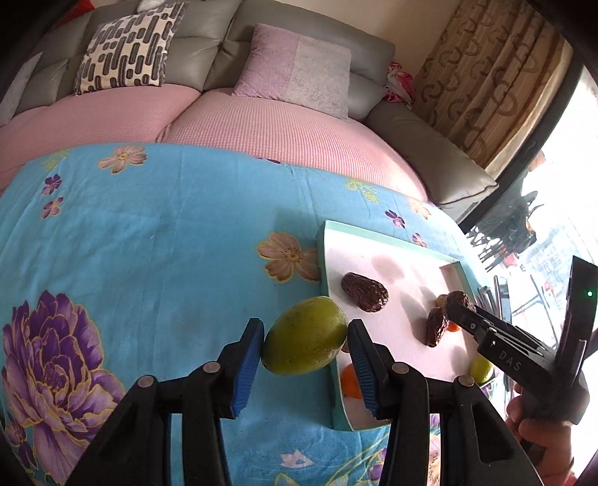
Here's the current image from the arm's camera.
What does the green fruit located at column 305, row 336 measure across? No need to be exact. Don't use digits.
Five centimetres.

Quick one: depth of the teal-rimmed white tray located at column 322, row 257? No need to be exact. Don't use digits.
Twenty-five centimetres.

What distance separates the green fruit located at column 305, row 336 from the camera? No need to be exact. Don't use digits.
Ten centimetres.

